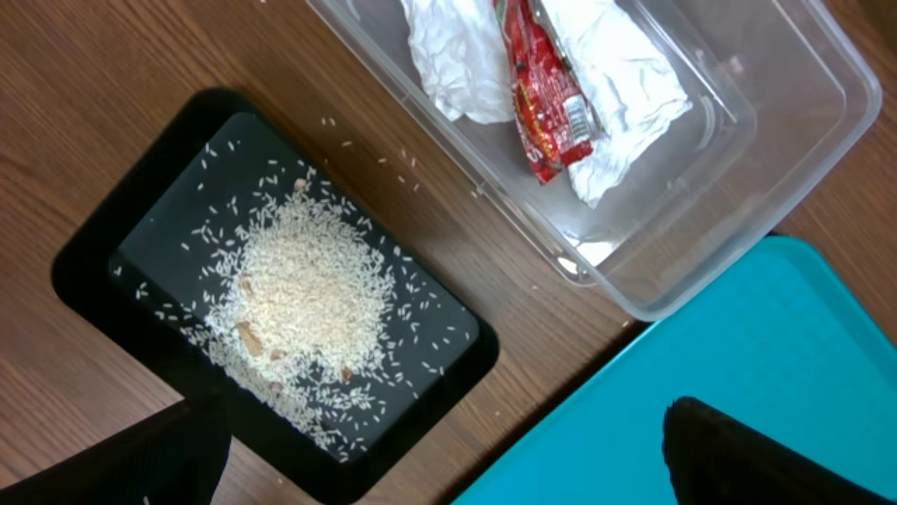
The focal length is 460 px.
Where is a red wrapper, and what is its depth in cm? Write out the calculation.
Position in the image: (550, 100)
Edges: (515, 92), (574, 80)
Span in pixels = √((574 - 515)² + (92 - 80)²) = 60 px
True span ≈ 4.2 cm
Depth = focal length × true span / span in pixels = 460 × 4.2 / 60 = 32.2 cm
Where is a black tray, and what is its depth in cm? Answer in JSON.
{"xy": [216, 146], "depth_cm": 33.1}
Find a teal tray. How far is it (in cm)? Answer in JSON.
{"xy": [774, 349], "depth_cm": 38.3}
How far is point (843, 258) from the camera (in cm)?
37.6
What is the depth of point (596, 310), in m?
0.371
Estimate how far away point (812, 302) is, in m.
0.378
